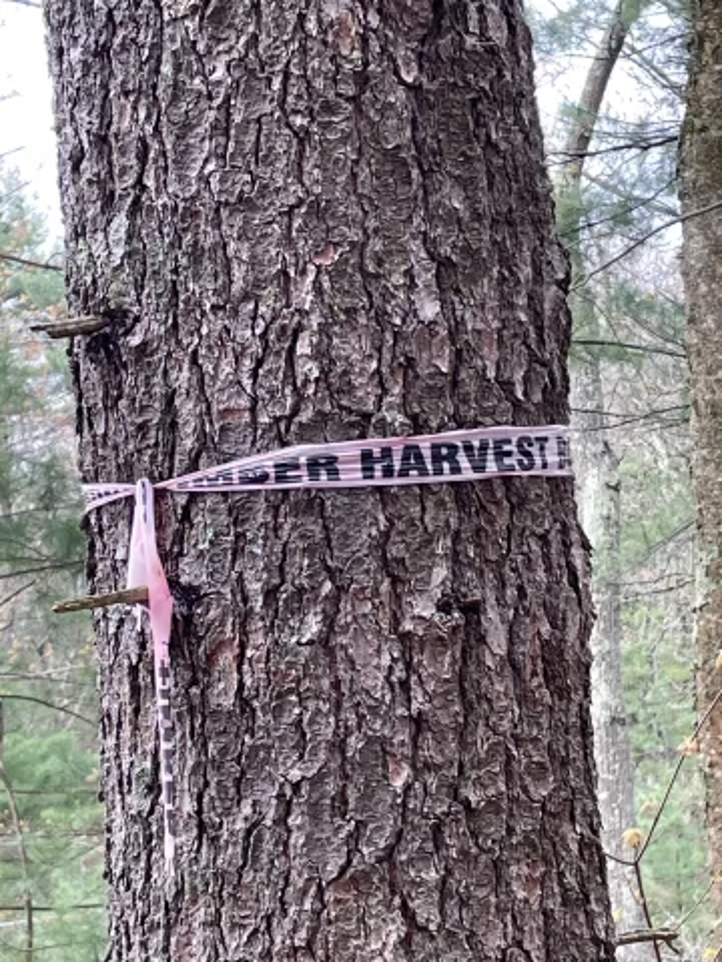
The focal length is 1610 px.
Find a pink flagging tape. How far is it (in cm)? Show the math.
Pixel: (315, 473)
Edge pixels: (151, 602), (560, 425)
Size in the image = √((560 − 151)² + (602 − 425)²) = 446 px
Real size ≈ 31.0 cm
Depth = focal length × real size ÷ size in the image = 1610 × 31.0 ÷ 446 = 111.9 cm
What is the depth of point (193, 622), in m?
1.121
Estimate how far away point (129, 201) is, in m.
1.133
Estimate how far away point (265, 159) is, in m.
1.118
